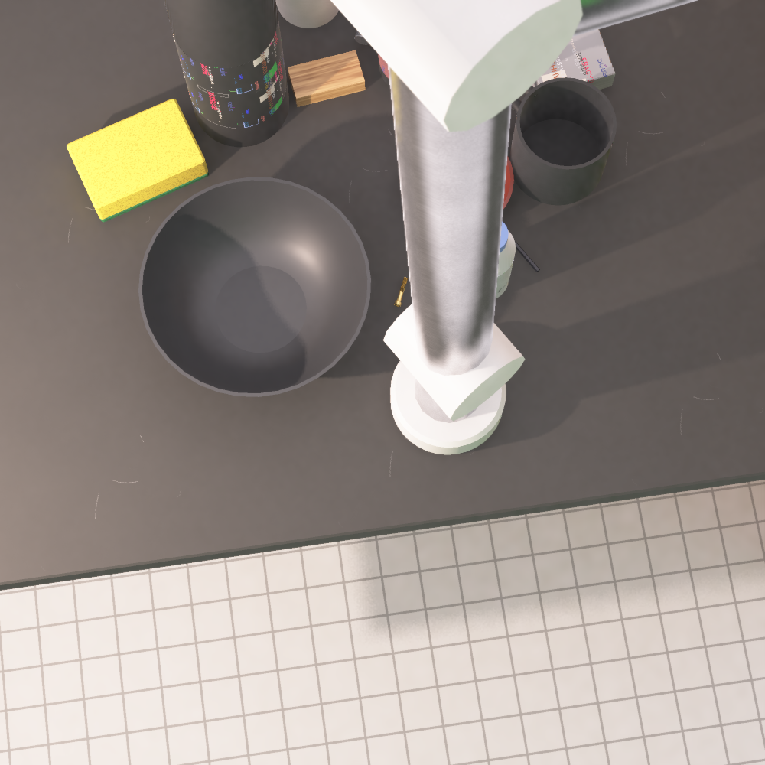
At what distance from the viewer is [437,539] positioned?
2.058 meters

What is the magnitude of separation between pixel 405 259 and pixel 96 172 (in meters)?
0.284

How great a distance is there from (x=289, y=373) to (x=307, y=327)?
51 millimetres

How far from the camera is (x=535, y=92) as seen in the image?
1343mm

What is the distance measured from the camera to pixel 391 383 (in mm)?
1321

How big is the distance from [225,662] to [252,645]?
1.62 inches

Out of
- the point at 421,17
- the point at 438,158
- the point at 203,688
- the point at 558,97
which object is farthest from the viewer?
the point at 203,688

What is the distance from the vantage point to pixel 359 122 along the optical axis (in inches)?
55.94

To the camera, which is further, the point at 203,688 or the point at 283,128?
the point at 203,688

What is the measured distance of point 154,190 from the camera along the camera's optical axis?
54.41 inches

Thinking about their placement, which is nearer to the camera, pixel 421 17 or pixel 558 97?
pixel 421 17

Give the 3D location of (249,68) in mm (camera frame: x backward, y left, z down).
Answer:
(-1277, 109, -259)

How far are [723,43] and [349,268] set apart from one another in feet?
1.376

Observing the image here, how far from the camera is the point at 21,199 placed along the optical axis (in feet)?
4.599

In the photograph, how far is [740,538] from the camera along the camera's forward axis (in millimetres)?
2057

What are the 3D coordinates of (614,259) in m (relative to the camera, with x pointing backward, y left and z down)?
(-1.384, -0.207, -0.110)

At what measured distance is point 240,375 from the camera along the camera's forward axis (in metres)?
1.336
